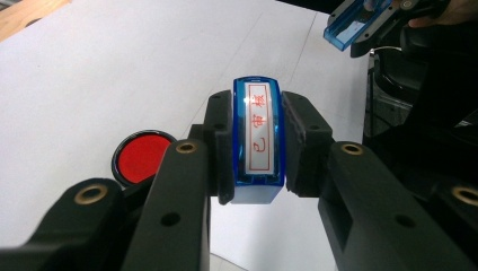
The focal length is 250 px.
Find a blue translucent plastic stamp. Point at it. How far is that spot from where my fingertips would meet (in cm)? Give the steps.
Where the fingertips would meet: at (249, 124), depth ≈ 10.8 cm
Blue translucent plastic stamp: at (257, 120), depth ≈ 10.5 cm
Forward = object depth − fingertip depth = 10.5 − 10.8 = -0.3 cm
Right of the fingertips ≈ 0.3 cm
Down from the fingertips ≈ -0.2 cm
Distance = √(forward² + right² + down²) = √((-0.3)² + 0.3² + (-0.2)²) = 0.5 cm
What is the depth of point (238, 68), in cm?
35.2
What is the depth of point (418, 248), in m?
0.05
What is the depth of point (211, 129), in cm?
8.7
